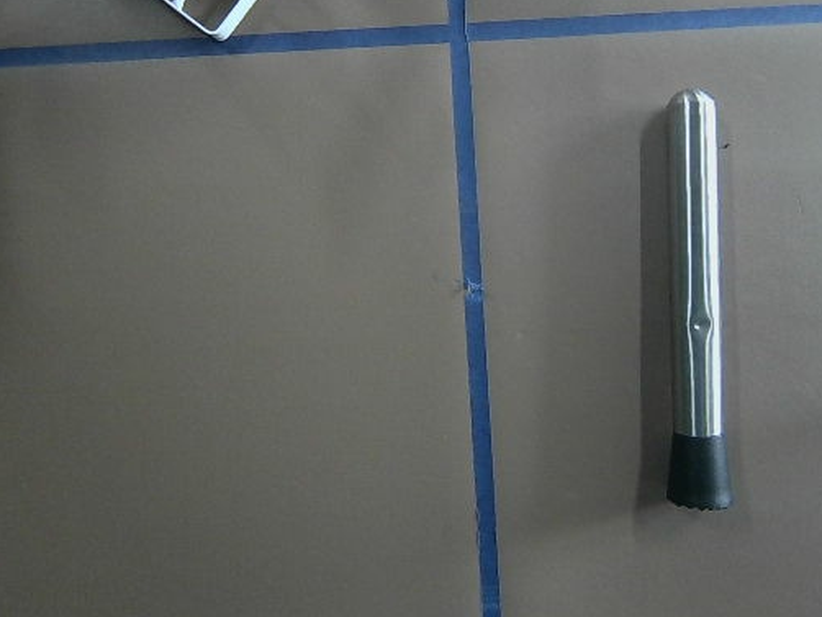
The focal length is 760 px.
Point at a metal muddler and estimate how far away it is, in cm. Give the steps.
Pixel: (700, 472)
Opposite edges: (700, 90), (700, 508)
Span in the image = 508 − 90 = 418 px
Real span ≈ 20.7 cm
Distance = focal length × real span ÷ span in the image = 760 × 20.7 ÷ 418 = 37.6 cm
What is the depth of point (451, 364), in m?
0.396
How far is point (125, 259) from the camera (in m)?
0.394
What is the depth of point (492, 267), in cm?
39.7
